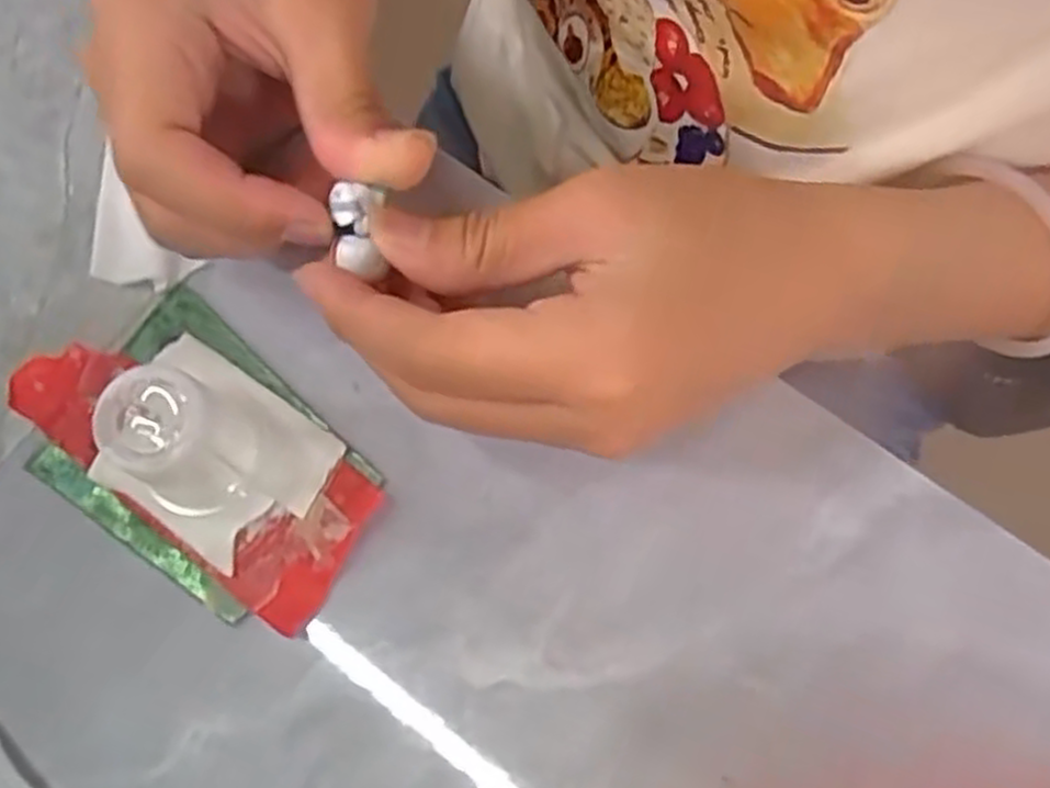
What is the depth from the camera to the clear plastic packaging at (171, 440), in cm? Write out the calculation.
Edge pixels: (132, 368), (201, 518)
Physical size parallel to the image plane ≈ 4.3 cm
Size in pixels = √((201 − 132)² + (518 − 368)²) = 165 px
Focal length ≈ 840 px
Distance from the camera = focal length × physical size / size in pixels = 840 × 4.3 / 165 = 21.9 cm
